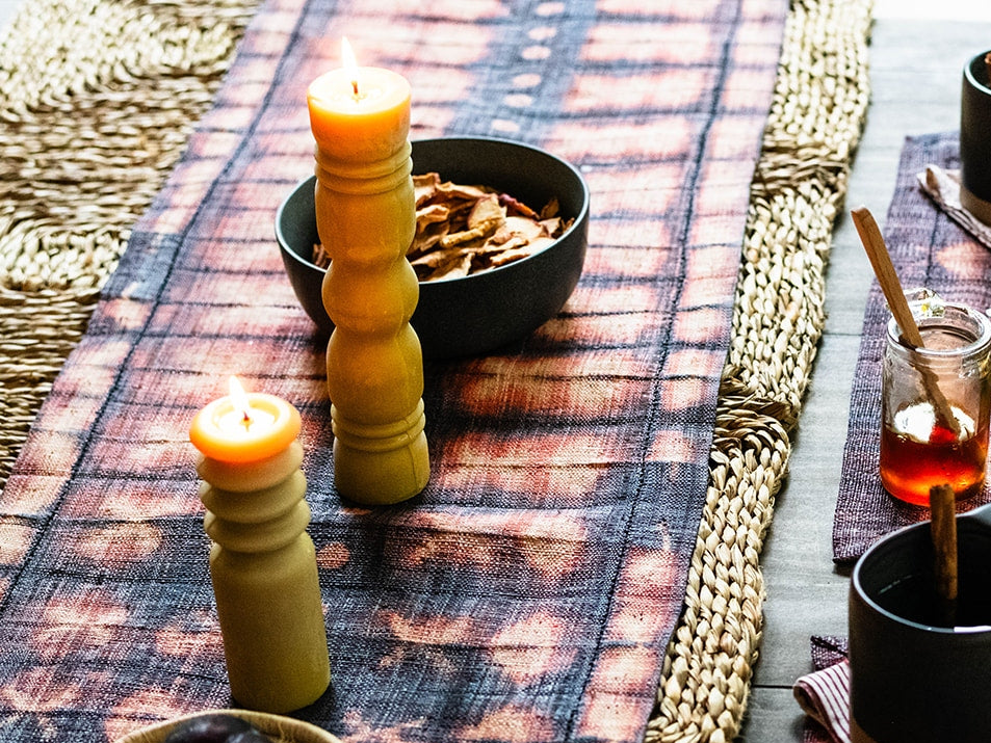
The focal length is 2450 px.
(1) Tell me the distance from the camera to the black ceramic mug at (959, 661). I need it in inches.
Solution: 37.5in
(2) The orange pillar candle at (368, 282), length end to end? I need it in inches.
Solution: 8.4in
(3) Give your best guess for how wide the orange pillar candle at (368, 282) is. I need it in inches.
Solution: 1.7in
